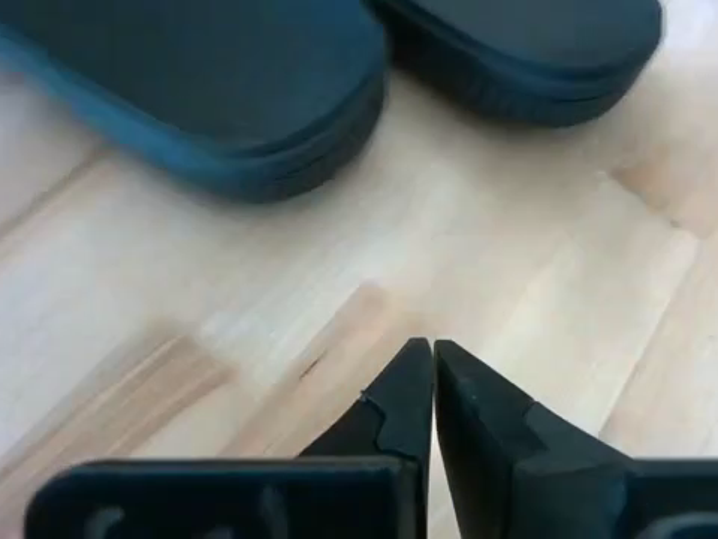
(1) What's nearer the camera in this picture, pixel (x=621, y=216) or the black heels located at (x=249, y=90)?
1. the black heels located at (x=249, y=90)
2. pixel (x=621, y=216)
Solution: 1
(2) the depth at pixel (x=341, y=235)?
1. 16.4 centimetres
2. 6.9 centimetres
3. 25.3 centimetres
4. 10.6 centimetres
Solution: 1
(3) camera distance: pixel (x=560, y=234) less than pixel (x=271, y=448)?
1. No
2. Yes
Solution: 1
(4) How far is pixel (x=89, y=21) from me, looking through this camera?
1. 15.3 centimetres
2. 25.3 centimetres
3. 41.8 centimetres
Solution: 1
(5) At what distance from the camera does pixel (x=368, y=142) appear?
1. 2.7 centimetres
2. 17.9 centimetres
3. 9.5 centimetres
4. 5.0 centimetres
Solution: 2
